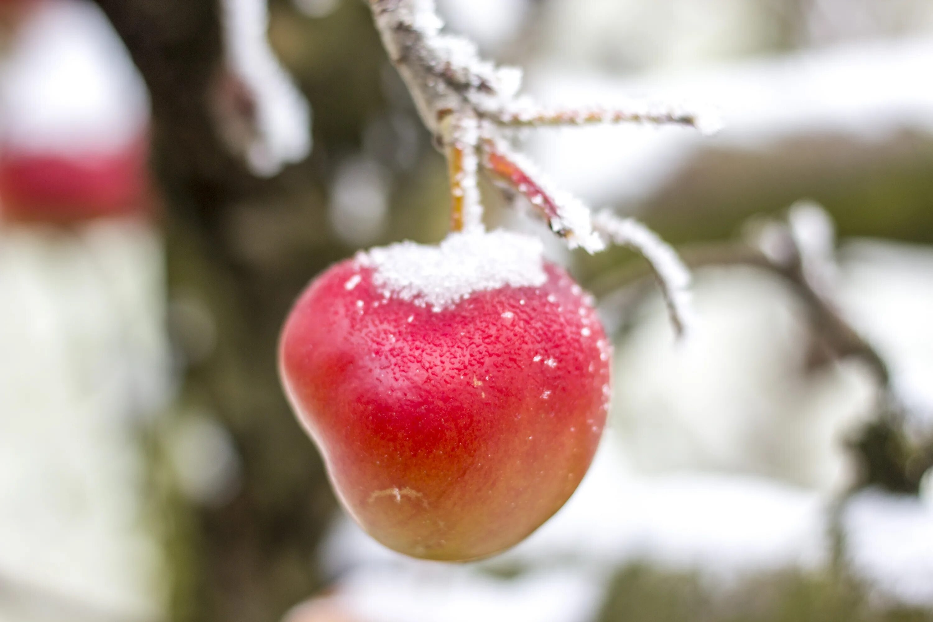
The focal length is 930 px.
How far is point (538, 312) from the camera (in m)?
0.171
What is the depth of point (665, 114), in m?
0.156
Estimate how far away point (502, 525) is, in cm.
17.6
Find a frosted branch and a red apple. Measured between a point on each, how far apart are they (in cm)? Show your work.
Frosted branch: pixel (598, 116), depth ~ 16.0 cm
Red apple: pixel (450, 389), depth ~ 16.3 cm
Offset across the image ~ 5.4 cm
Depth offset = 16.3 - 16.0 = 0.3 cm
Distance = sqrt(offset across the image**2 + depth offset**2) = sqrt(5.4**2 + 0.3**2) = 5.4 cm
